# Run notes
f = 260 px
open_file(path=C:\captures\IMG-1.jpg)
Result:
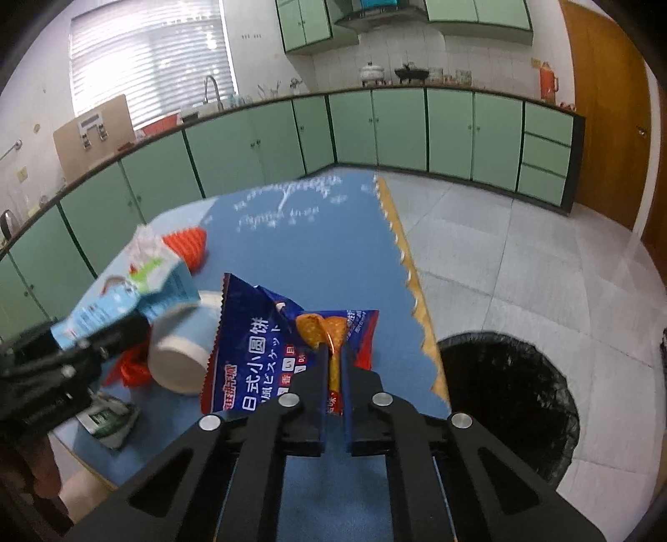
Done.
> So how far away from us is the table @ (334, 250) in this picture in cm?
about 28.2 cm
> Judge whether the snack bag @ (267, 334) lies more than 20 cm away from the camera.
no
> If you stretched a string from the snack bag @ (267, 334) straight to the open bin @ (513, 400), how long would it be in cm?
about 49.1 cm
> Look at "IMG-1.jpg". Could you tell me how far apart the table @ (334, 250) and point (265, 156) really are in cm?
about 173.5 cm
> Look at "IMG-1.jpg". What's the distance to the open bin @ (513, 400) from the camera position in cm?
about 37.0 cm
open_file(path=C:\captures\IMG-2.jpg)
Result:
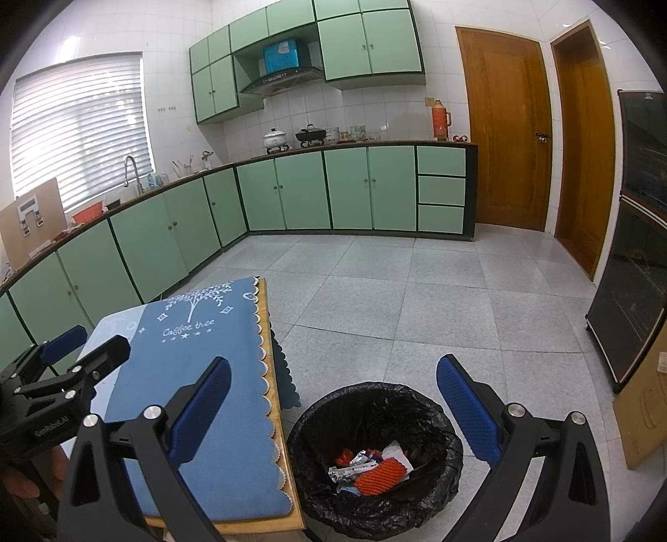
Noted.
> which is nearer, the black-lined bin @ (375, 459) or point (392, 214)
the black-lined bin @ (375, 459)
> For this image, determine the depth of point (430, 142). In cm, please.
about 153.6 cm
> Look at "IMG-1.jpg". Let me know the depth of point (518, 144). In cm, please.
about 119.8 cm
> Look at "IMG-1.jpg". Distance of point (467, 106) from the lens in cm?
about 126.9 cm
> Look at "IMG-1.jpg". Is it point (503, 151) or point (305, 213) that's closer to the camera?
point (305, 213)
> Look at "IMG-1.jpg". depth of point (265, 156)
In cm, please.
about 167.4 cm
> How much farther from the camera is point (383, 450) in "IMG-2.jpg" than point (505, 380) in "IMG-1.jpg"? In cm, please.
20.8 cm
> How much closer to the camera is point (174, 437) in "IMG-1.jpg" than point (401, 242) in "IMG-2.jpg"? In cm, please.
179.8 cm
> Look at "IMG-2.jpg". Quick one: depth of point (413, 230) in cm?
about 195.7 cm
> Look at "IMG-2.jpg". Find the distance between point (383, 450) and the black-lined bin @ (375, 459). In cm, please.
about 4.1 cm
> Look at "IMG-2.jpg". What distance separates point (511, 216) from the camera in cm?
about 202.1 cm
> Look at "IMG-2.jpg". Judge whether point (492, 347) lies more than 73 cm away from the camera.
yes
